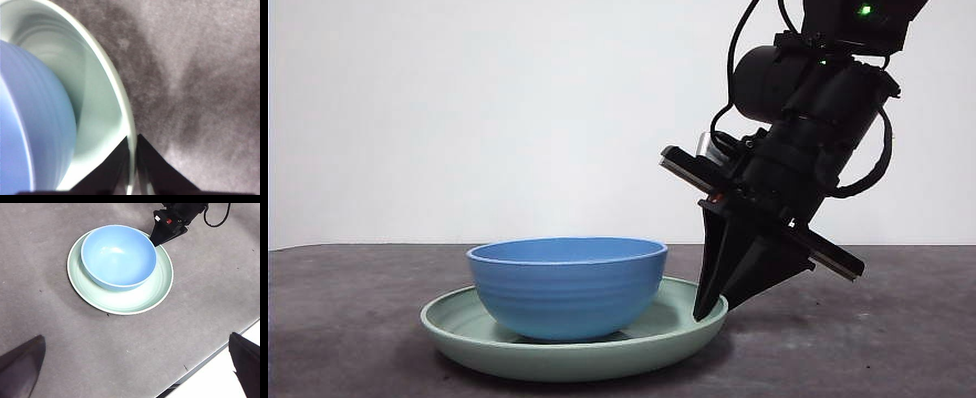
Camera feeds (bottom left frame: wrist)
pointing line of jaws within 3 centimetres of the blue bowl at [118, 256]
No
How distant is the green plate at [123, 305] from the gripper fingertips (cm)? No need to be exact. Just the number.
32
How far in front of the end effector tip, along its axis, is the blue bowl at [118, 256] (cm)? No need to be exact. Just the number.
38
